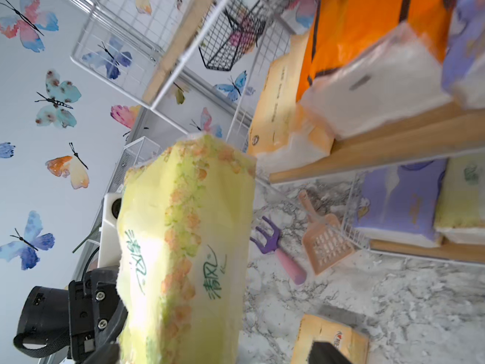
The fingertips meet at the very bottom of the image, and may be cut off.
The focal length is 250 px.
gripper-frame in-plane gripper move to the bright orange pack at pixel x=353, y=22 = right by 3.7 inches, then up by 4.9 inches
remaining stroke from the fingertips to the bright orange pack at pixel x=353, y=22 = 5.5 inches
